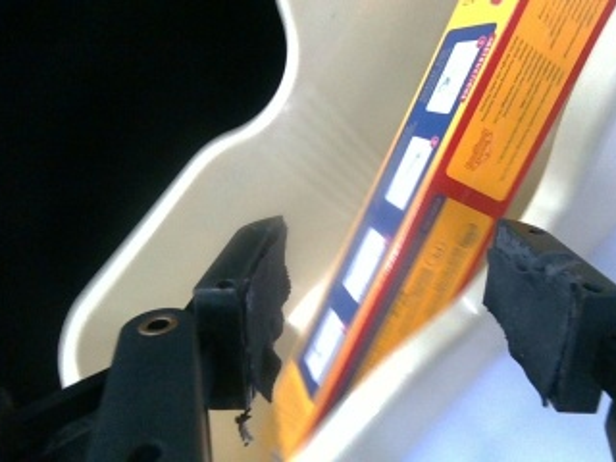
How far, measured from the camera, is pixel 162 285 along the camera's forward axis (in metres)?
0.27

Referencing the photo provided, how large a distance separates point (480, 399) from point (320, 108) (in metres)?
0.21

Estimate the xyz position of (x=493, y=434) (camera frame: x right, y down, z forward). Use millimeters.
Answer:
(112, 122, 241)

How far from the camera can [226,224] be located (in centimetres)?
27.5

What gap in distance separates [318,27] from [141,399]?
0.23 metres

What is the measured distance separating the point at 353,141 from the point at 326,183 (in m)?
0.04

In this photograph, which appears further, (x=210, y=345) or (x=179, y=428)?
(x=210, y=345)

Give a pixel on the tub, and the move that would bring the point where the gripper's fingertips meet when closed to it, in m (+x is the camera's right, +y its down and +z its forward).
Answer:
(228,183), offset (-0.068, -0.035, 0.152)

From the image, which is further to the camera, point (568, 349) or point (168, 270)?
point (168, 270)

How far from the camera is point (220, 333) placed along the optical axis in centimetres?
7.1

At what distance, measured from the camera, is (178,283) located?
27.8 cm

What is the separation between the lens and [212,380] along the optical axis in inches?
2.89

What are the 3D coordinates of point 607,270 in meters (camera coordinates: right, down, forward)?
(0.179, 0.024, 0.233)

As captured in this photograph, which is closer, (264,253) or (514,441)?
(264,253)

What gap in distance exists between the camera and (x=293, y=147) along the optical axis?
0.27 meters

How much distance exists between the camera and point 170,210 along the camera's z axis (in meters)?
0.26

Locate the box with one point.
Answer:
(478, 145)

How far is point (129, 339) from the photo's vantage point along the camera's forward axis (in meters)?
0.07

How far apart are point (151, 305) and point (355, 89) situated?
191 mm
